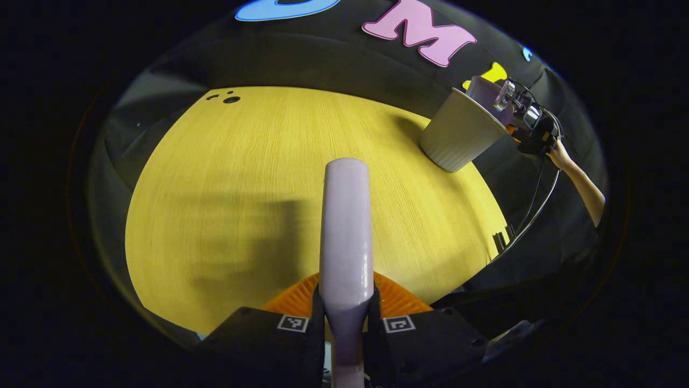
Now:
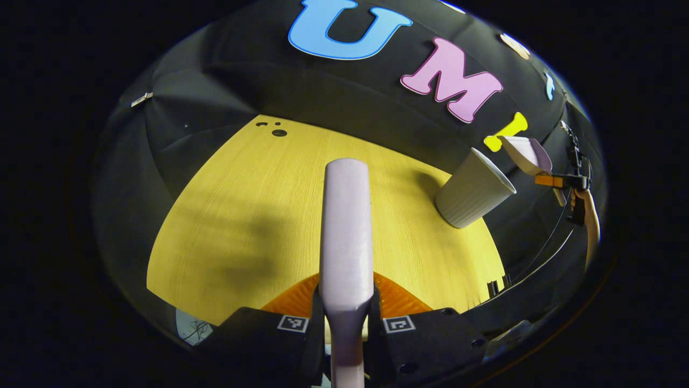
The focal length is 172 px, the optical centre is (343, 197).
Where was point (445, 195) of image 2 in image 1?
[429, 138]
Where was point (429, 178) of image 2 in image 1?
[408, 122]
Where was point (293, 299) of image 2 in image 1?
on the gripper
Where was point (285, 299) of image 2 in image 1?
on the gripper
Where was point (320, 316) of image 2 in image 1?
on the gripper
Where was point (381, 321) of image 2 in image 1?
on the gripper
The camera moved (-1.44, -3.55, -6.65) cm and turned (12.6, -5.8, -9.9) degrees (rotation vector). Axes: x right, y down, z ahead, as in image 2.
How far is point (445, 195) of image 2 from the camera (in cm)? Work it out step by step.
Same point in image 1: (429, 138)
Lens distortion: too large to triangulate
Estimated depth ~ 41.3 cm
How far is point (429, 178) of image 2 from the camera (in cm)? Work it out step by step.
Same point in image 1: (408, 122)
Lens distortion: too large to triangulate
Estimated depth ~ 56.8 cm
